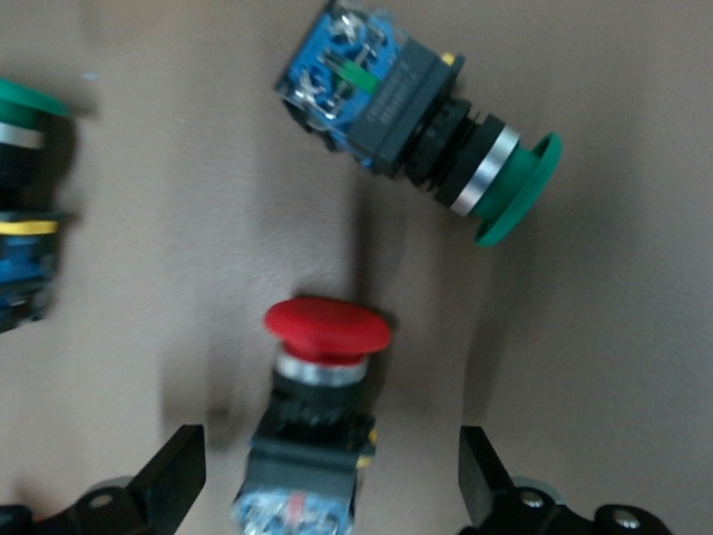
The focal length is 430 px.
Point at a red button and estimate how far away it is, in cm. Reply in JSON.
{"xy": [325, 336], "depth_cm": 12.0}
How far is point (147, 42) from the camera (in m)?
0.146
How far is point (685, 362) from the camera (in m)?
0.151
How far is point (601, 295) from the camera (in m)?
0.150
